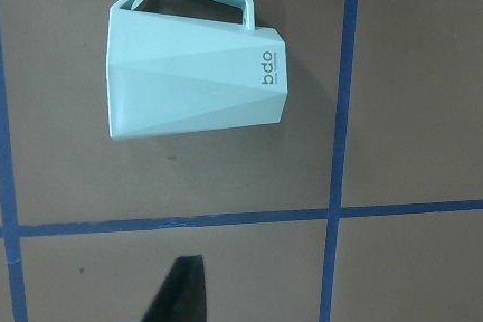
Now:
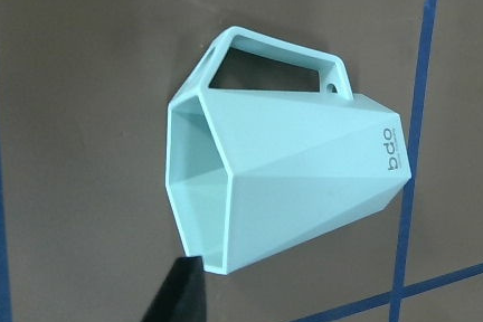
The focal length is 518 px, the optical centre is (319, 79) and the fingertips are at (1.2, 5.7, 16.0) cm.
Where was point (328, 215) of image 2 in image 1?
[202, 110]
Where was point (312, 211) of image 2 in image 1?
[185, 104]
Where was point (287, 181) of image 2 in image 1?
[159, 76]
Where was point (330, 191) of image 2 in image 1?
[202, 91]
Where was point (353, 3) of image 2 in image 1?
out of view
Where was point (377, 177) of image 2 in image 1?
[249, 87]
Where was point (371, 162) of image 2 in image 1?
[245, 75]
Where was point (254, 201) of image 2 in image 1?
[129, 87]
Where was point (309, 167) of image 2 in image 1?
[180, 69]
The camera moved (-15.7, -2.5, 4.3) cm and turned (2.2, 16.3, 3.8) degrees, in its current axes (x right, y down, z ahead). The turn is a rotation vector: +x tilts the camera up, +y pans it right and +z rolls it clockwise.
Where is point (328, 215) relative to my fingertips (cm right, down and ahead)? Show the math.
In image 1: (202, 110)
Lens distortion: small
Corrected for the turn = (202, 110) rotated by (-2.2, -16.3, -3.8) degrees = (34, 149)
Shift in x = 34 - 328 = -294 px
Pixels from centre = 34 - 319 = -285 px
Depth = (focal length * move right - pixels from centre * move ahead) / shift = (518 * (-15.7) - (-285) * 4.3) / (-294) = (-8132.6 - (-1225.5)) / (-294) = -6907.1 / (-294) = 23.5 cm
Right of the camera = (x - centre x) * depth / focal length = (328 - 319) * 23.5 / 518 = 0.4 cm
Down from the camera = (y - centre y) * depth / focal length = (215 - 79) * 23.5 / 518 = 6.2 cm
Offset = (right, down, depth) - fingertips = (0.4, 6.2, 23.5) - (1.2, 5.7, 16.0) = (-0.8, 0.5, 7.5) cm
Between the fingers? no
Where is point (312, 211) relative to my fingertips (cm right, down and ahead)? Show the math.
In image 1: (185, 104)
Lens distortion: small
Corrected for the turn = (185, 104) rotated by (-2.2, -16.3, -3.8) degrees = (13, 144)
Shift in x = 13 - 312 = -299 px
Pixels from centre = 13 - 319 = -306 px
Depth = (focal length * move right - pixels from centre * move ahead) / shift = (518 * (-15.7) - (-306) * 4.3) / (-299) = (-8132.6 - (-1315.8)) / (-299) = -6816.8 / (-299) = 22.8 cm
Right of the camera = (x - centre x) * depth / focal length = (312 - 319) * 22.8 / 518 = -0.3 cm
Down from the camera = (y - centre y) * depth / focal length = (211 - 79) * 22.8 / 518 = 5.8 cm
Offset = (right, down, depth) - fingertips = (-0.3, 5.8, 22.8) - (1.2, 5.7, 16.0) = (-1.5, 0.1, 6.8) cm
Between the fingers? no
